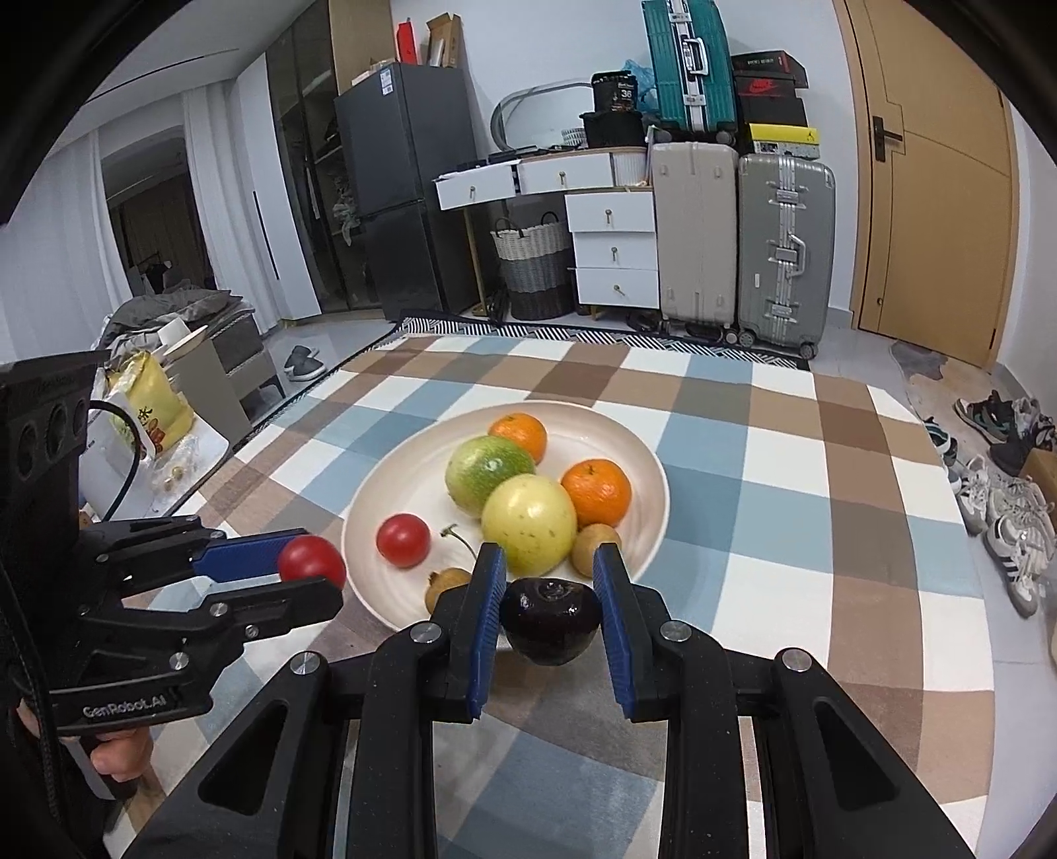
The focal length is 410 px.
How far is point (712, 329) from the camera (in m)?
1.425
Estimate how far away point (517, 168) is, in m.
1.333
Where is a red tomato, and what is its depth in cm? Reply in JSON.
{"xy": [401, 541], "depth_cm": 21.8}
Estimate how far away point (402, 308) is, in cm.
209.9
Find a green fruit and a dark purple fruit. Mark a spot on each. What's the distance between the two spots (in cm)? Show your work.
Green fruit: pixel (486, 460), depth ≈ 22.8 cm
Dark purple fruit: pixel (548, 618), depth ≈ 9.9 cm
Offset in the image plane ≈ 5.3 cm
Depth offset = 22.8 - 9.9 = 12.9 cm
Distance = √(offset in the image plane² + depth offset²) = √(5.3² + 12.9²) = 13.9 cm
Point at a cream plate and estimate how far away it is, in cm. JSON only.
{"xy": [405, 481], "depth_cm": 28.3}
